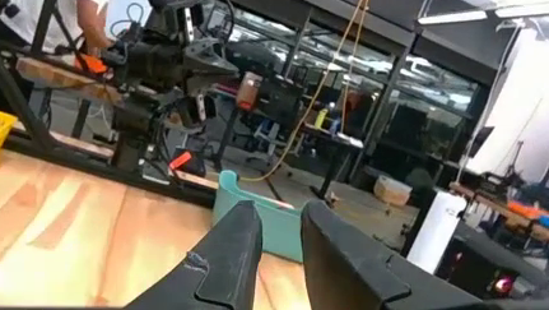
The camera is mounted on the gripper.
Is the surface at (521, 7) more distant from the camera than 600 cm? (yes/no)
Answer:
No
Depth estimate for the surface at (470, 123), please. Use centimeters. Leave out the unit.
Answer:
501.4
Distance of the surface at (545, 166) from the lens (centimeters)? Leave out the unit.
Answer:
458.1
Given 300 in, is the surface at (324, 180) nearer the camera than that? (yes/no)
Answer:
Yes
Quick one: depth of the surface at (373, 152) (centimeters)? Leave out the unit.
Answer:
494.9
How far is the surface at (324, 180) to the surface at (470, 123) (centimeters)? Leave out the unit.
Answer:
187.8
